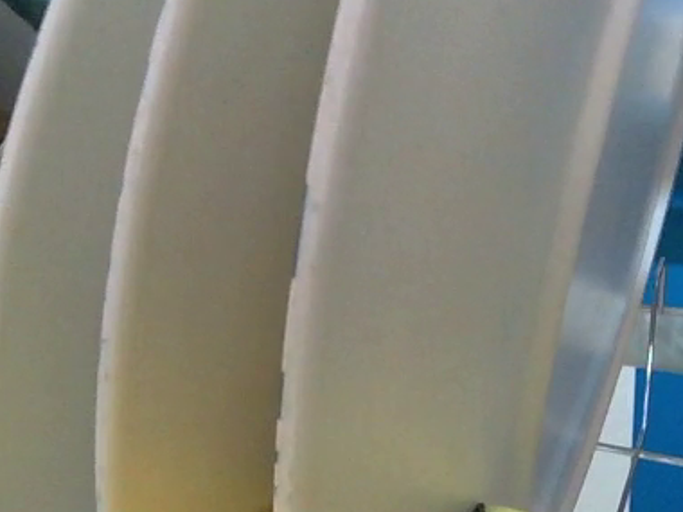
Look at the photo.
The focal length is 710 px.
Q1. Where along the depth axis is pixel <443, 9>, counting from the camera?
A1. 6.6 centimeters

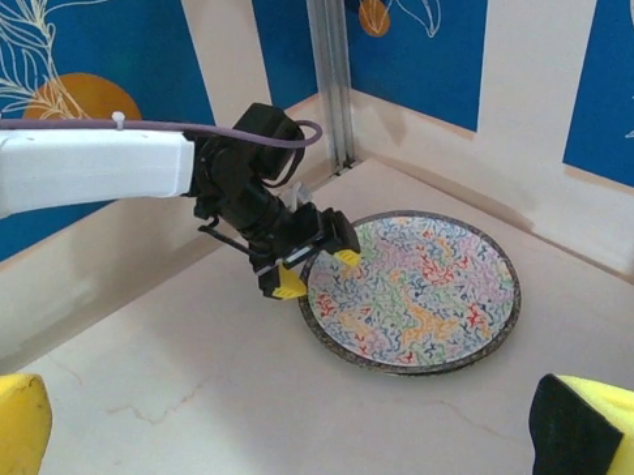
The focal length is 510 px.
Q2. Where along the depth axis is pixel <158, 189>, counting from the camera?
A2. 42.4 centimeters

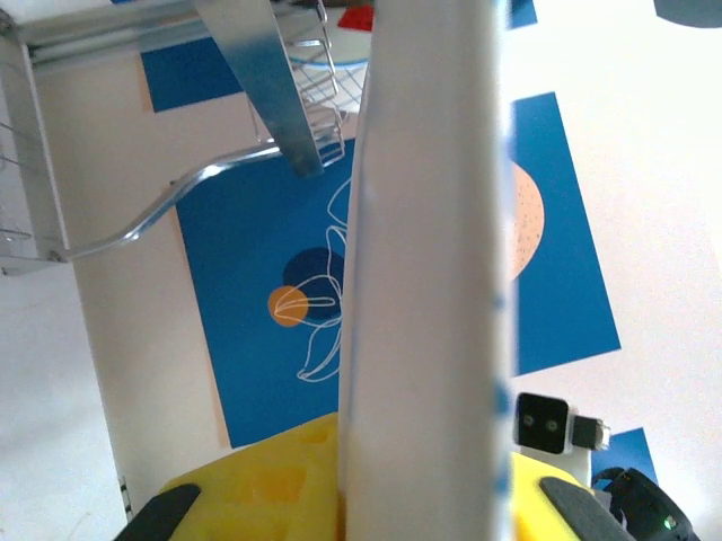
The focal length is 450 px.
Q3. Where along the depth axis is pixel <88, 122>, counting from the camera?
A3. 67.9 centimeters

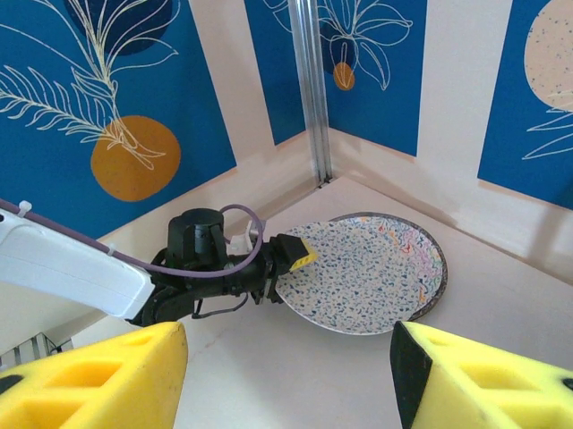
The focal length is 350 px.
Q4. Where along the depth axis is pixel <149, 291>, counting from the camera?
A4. 39.3 centimeters

